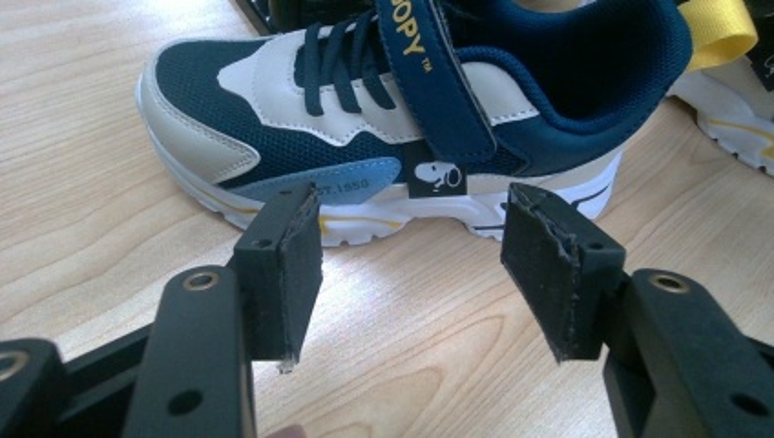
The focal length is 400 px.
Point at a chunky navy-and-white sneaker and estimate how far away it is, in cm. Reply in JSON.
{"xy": [422, 104], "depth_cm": 13.1}
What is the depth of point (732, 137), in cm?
25.7
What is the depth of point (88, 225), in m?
0.168
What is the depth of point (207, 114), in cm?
14.7
